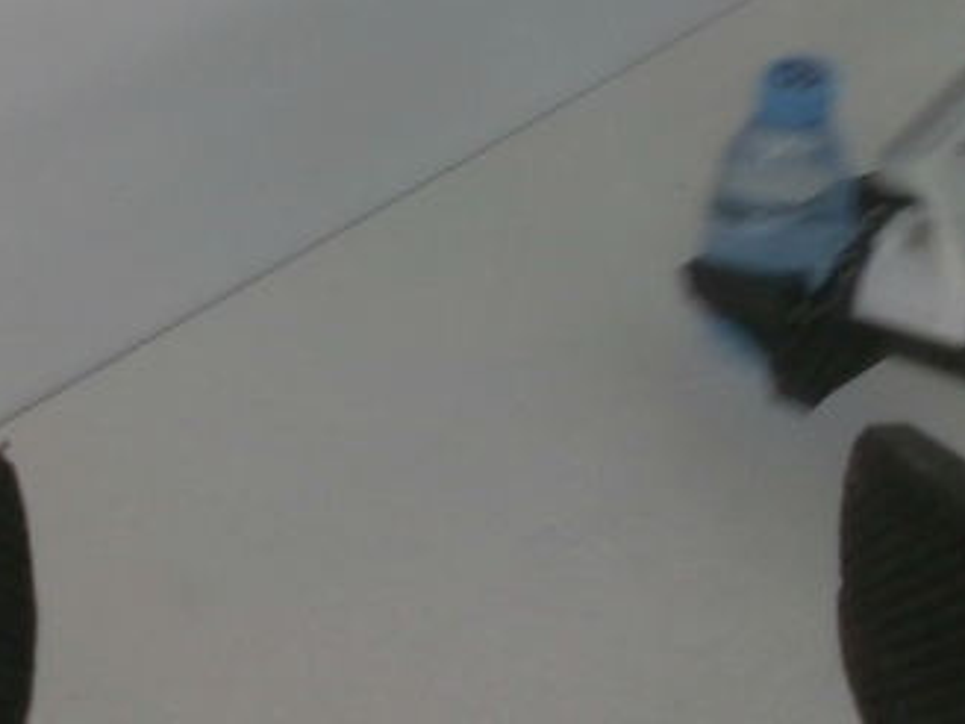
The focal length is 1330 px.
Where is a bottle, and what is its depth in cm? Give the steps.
Location: (781, 219)
Opposite edges: (771, 271), (818, 58)
Apparent size = sqrt((818 - 771)^2 + (271 - 58)^2) = 218 px
Real size: about 10.0 cm
Depth = focal length * real size / apparent size = 1330 * 10.0 / 218 = 61.0 cm
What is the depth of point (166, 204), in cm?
66.6
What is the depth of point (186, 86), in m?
0.628
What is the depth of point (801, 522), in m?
0.629
